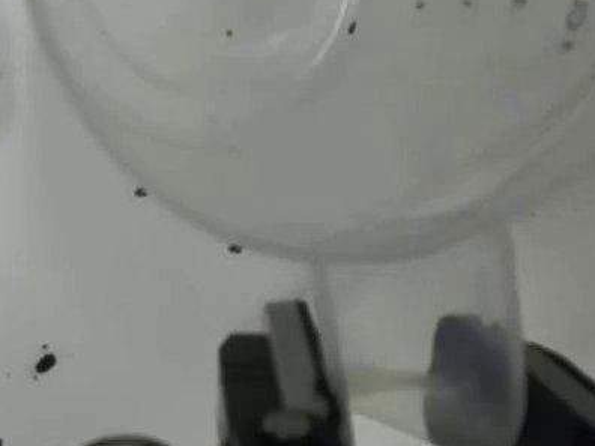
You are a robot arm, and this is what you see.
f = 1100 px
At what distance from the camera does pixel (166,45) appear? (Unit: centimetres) Maybe 21 centimetres.
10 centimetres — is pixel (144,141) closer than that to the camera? no
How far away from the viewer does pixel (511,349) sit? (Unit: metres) About 0.16 metres.
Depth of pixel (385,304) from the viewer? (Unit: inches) Maybe 7 inches.
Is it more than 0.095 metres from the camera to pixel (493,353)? yes
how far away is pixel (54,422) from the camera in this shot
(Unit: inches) 11 inches.
